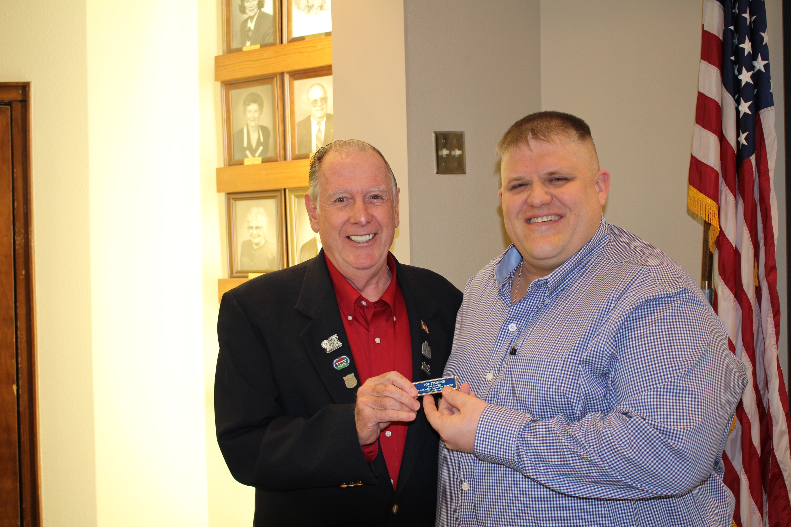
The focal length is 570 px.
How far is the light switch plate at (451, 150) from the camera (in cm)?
282.4
